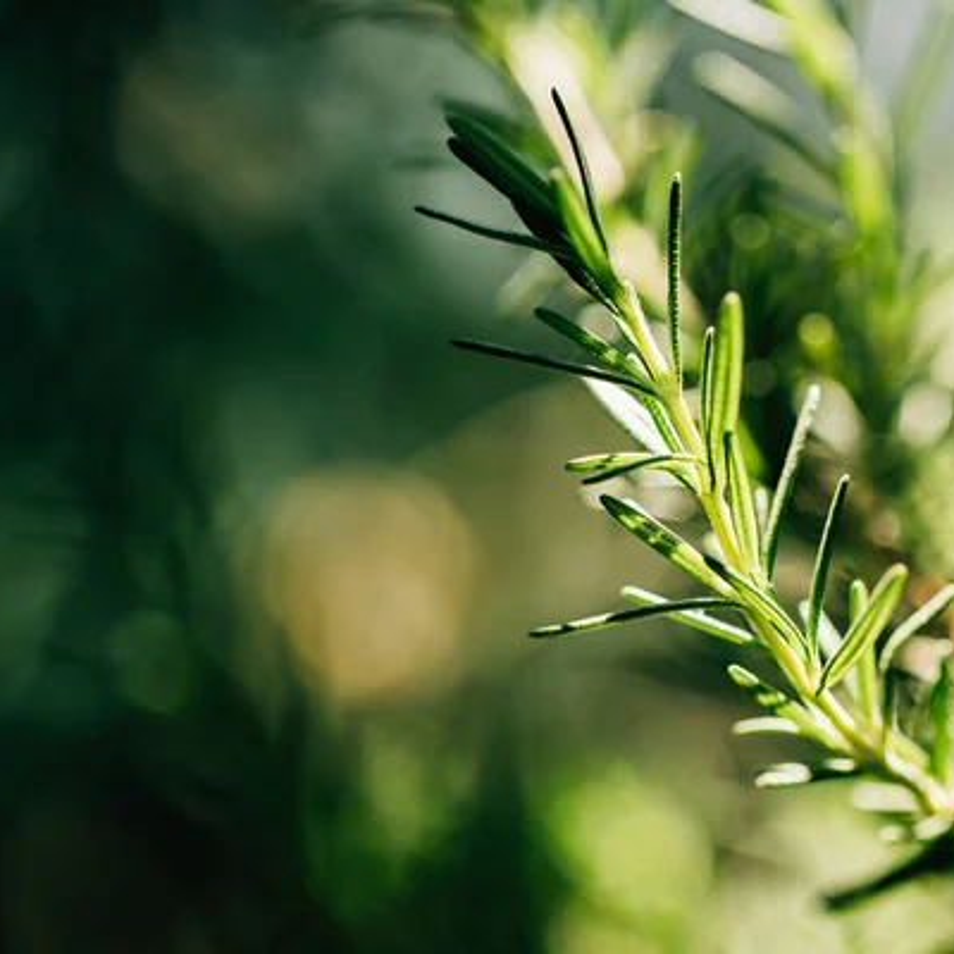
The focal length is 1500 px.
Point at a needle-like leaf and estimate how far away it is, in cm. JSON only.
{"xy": [554, 363], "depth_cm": 14.8}
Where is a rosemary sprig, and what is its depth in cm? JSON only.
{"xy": [721, 494], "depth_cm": 16.8}
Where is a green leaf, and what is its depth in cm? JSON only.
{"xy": [630, 616], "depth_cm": 15.8}
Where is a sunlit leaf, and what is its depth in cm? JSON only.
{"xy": [676, 275], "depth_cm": 15.6}
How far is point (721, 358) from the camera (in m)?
0.167
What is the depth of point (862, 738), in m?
0.186
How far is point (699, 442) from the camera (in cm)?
16.8
